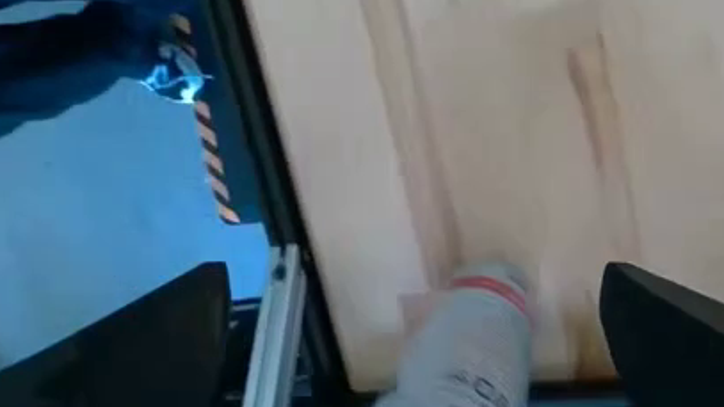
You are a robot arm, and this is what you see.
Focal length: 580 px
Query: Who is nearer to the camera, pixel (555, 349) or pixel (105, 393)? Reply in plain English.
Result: Pixel (105, 393) is closer to the camera.
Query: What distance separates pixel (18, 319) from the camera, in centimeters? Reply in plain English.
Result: The camera is 165.1 cm from pixel (18, 319).
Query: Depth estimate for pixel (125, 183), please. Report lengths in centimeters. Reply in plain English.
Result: Estimated at 140.9 cm.
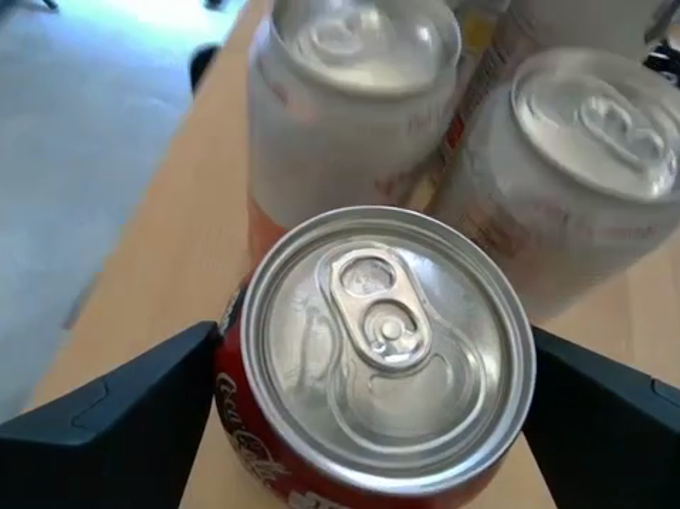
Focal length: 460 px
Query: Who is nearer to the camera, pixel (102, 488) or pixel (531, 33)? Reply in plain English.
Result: Pixel (102, 488) is closer to the camera.
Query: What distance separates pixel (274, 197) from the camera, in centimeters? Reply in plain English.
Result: The camera is 15.7 cm from pixel (274, 197).
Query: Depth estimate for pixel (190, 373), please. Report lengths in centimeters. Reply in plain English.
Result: Estimated at 8.7 cm.
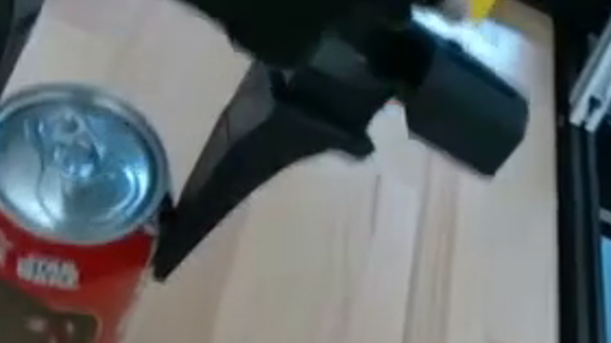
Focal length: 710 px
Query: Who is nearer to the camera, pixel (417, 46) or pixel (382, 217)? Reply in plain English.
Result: Pixel (417, 46) is closer to the camera.
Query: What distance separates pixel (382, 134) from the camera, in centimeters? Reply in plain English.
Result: The camera is 43.4 cm from pixel (382, 134).
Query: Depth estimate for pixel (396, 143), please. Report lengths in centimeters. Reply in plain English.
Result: Estimated at 43.4 cm.
